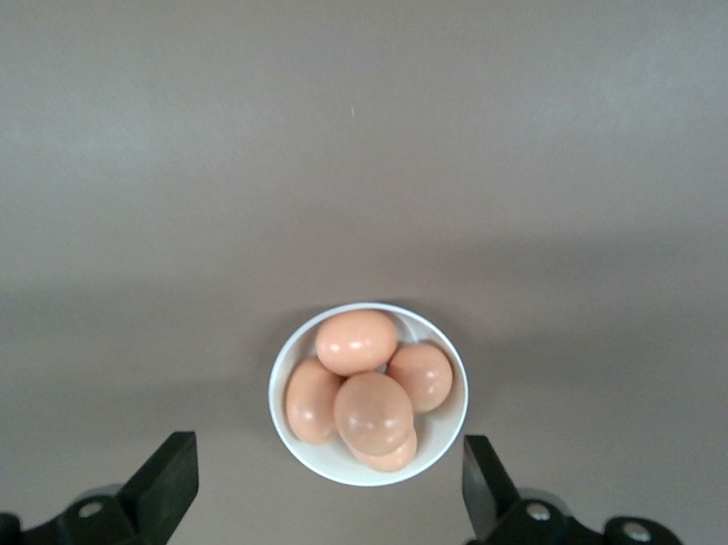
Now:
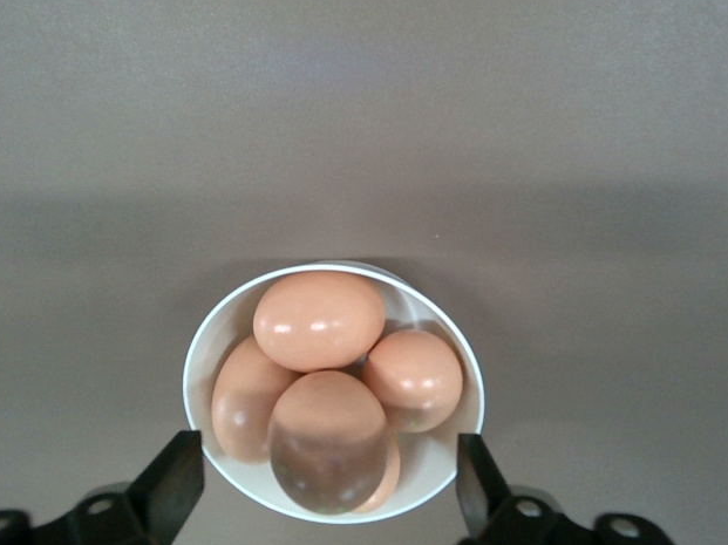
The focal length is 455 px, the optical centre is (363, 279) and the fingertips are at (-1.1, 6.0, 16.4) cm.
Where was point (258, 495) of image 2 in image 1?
[322, 470]
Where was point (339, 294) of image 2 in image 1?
[367, 323]
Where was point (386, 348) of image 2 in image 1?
[400, 357]
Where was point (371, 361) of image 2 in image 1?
[392, 365]
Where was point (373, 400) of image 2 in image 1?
[399, 388]
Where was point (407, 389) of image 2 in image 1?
[417, 380]
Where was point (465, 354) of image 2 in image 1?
[453, 355]
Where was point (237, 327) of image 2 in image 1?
[298, 354]
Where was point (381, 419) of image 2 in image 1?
[404, 397]
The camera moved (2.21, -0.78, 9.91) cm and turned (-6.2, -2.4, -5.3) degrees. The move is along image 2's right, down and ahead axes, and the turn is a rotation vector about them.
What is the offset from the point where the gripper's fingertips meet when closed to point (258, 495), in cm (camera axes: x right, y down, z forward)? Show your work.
In image 1: (322, 470)
Lens distortion: small
Without the rotation = (322, 470) rotated by (6.2, 2.4, 5.3) degrees = (328, 410)
Parallax in y = 410 - 495 = -85 px
Pixels from centre = 410 - 279 = 131 px
Depth = (focal length · move down - pixels from centre · move ahead) / parallax = (455 · (-0.78) - 131 · 9.91) / (-85) = (-354.9 - 1298.21) / (-85) = -1653.11 / (-85) = 19.4 cm
Right of the camera = (x - centre x) · depth / focal length = (258 - 363) · 19.4 / 455 = -4.5 cm
Down from the camera = (y - centre y) · depth / focal length = (495 - 279) · 19.4 / 455 = 9.2 cm
From the fingertips = (right, down, depth) - fingertips = (-4.5, 9.2, 19.4) - (-1.1, 6.0, 16.4) = (-3.4, 3.2, 3.0) cm
Between the fingers? no
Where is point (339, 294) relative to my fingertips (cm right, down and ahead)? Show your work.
In image 1: (367, 323)
Lens distortion: small
Without the rotation = (367, 323) rotated by (6.2, 2.4, 5.3) degrees = (384, 275)
Parallax in x = 384 - 339 = 45 px
Pixels from centre = 384 - 363 = 21 px
Depth = (focal length · move right - pixels from centre · move ahead) / parallax = (455 · 2.21 - 21 · 9.91) / 45 = (1005.55 - 208.11) / 45 = 797.44 / 45 = 17.7 cm
Right of the camera = (x - centre x) · depth / focal length = (339 - 363) · 17.7 / 455 = -0.9 cm
Down from the camera = (y - centre y) · depth / focal length = (294 - 279) · 17.7 / 455 = 0.6 cm
From the fingertips = (right, down, depth) - fingertips = (-0.9, 0.6, 17.7) - (-1.1, 6.0, 16.4) = (0.2, -5.4, 1.3) cm
Between the fingers? no
